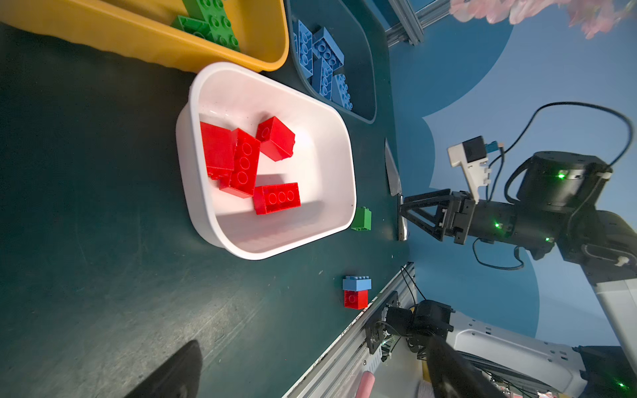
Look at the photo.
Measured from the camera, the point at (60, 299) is 0.151 meters away.
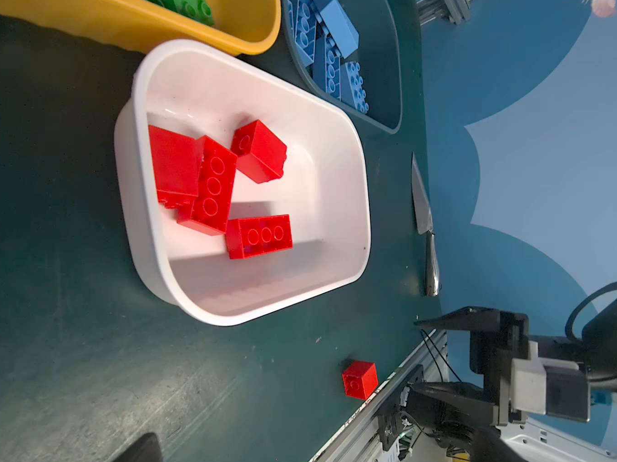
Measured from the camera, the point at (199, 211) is 0.230 meters away.
